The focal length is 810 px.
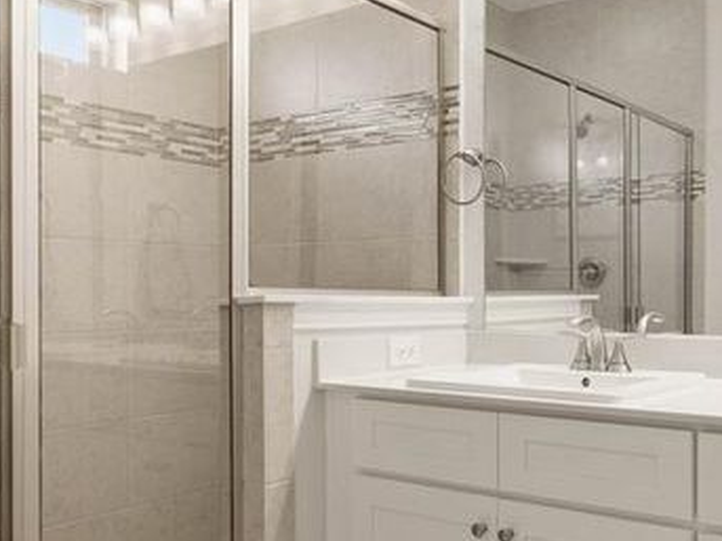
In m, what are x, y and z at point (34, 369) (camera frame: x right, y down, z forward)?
(-0.61, 0.20, 1.75)

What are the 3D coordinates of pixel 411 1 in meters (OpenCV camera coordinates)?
(0.18, -0.86, 2.68)

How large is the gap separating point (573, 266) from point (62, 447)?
4.37 ft

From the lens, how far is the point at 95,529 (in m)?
1.85

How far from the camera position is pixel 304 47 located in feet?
7.54

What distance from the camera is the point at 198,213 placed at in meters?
2.04

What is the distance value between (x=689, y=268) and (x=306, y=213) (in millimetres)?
1039

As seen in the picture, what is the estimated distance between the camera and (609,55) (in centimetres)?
218

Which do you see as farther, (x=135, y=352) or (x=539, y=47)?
(x=539, y=47)

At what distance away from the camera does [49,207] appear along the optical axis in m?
1.79

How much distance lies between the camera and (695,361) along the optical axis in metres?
1.95

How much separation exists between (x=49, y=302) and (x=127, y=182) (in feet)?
1.01

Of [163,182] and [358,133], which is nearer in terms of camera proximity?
[163,182]

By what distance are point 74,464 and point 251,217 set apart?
687 millimetres

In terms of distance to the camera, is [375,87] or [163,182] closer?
[163,182]

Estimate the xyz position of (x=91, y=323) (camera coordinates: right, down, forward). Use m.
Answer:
(-0.53, 0.11, 1.85)

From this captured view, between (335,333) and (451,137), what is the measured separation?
0.80 meters

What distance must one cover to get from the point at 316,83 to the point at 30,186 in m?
0.85

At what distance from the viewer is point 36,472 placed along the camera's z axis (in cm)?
175

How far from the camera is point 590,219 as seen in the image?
7.29ft

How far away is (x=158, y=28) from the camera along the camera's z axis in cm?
200
